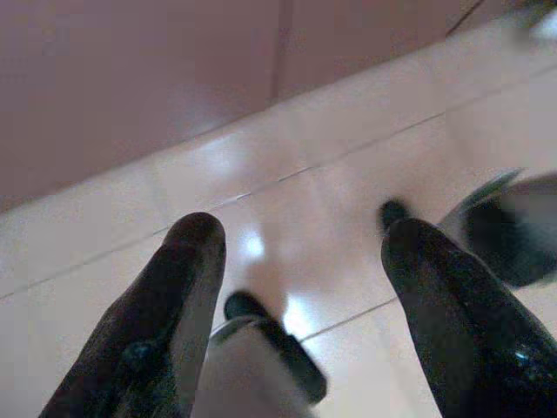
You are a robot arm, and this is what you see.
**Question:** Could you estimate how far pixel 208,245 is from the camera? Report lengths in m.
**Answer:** Approximately 0.086 metres.

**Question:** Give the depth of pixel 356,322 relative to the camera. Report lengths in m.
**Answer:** Pixel 356,322 sits about 0.653 metres away.

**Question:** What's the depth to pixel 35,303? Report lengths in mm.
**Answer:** It's 652 millimetres away.

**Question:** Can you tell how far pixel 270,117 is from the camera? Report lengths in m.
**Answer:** That's 0.656 metres.

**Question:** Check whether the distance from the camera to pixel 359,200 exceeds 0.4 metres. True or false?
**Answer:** true

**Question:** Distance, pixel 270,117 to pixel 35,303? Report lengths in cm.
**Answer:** Roughly 56.2 centimetres in a straight line.

